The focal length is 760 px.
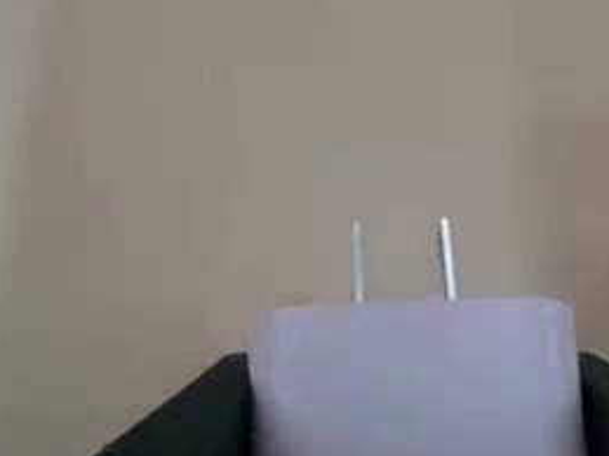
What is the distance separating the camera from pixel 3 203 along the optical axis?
0.451 ft

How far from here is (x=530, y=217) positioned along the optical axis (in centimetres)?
13.8

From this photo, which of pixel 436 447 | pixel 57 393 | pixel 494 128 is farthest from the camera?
pixel 494 128

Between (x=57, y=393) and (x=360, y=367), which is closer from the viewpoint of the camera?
(x=360, y=367)

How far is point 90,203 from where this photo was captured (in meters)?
0.138

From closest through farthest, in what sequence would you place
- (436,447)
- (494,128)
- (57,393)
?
(436,447)
(57,393)
(494,128)

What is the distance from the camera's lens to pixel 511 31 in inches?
6.07

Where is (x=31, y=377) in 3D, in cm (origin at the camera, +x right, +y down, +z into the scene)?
(-4.4, 2.4, 12.6)

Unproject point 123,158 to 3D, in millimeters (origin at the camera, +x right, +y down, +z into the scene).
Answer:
(-32, -12, 141)

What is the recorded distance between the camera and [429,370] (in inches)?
3.44

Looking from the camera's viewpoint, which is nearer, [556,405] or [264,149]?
[556,405]

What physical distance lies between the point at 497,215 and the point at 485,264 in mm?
10

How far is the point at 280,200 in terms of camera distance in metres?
0.139

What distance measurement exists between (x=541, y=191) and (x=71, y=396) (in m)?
0.090

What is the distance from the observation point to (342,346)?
9.0cm

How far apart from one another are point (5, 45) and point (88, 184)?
1.34 inches

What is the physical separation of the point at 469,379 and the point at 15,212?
8.8 cm

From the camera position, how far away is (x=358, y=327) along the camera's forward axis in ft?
0.296

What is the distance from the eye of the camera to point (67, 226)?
0.136 metres

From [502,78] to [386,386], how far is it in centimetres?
8.4

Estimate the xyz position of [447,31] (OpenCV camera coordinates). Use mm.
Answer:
(29, -39, 154)

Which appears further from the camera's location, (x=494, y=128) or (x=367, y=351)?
(x=494, y=128)
